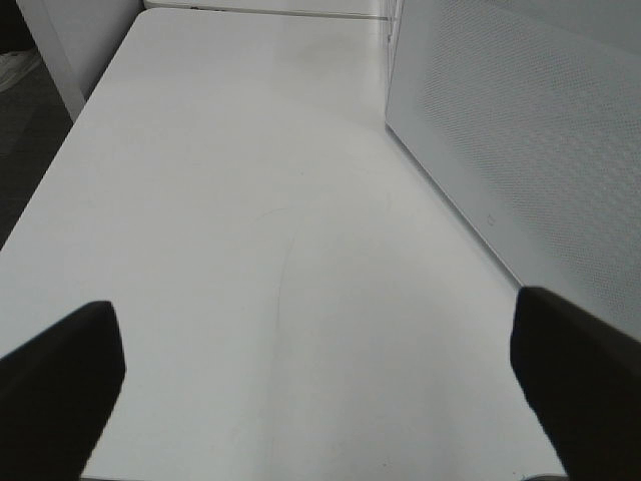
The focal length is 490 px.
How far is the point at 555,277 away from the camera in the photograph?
0.38m

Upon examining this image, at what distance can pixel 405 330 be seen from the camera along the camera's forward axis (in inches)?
15.71

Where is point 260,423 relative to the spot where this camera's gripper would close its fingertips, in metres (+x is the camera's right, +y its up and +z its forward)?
(-0.041, -0.113, 0.231)

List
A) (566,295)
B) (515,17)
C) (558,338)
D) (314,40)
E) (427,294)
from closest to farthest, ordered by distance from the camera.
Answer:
(558,338)
(515,17)
(566,295)
(427,294)
(314,40)

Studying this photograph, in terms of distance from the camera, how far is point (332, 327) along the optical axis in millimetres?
399

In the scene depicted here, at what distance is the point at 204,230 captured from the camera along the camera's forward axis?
0.46m

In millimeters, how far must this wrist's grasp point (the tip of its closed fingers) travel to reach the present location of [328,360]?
272

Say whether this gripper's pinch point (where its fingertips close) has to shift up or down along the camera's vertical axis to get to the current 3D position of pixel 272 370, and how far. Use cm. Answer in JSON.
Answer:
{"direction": "down", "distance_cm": 8.3}

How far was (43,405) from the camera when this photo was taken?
0.294 ft

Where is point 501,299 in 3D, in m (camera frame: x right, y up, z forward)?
(0.154, -0.068, 0.418)

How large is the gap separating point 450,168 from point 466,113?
0.07 meters

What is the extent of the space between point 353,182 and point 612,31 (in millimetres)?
269

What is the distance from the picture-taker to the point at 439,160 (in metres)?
0.48

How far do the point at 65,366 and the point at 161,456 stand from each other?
0.920ft

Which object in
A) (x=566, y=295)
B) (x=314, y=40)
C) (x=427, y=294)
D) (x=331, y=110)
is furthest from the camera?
(x=314, y=40)

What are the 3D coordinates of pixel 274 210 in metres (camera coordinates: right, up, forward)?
(-0.042, 0.007, 0.476)

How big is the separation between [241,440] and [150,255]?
183mm

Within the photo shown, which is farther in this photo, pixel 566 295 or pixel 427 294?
pixel 427 294

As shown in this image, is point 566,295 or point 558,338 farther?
point 566,295

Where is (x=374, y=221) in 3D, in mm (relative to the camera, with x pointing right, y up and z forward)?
(53, -3, 470)

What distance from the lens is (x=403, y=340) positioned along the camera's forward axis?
0.39 meters

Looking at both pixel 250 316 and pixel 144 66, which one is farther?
pixel 144 66

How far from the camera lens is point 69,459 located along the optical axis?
9.8 cm

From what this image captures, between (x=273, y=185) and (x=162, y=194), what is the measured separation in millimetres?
109

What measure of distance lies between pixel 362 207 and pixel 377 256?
2.27 inches

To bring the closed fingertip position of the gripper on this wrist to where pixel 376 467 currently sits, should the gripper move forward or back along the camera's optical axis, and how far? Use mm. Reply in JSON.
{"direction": "forward", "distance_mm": 214}

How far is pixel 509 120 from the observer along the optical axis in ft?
1.21
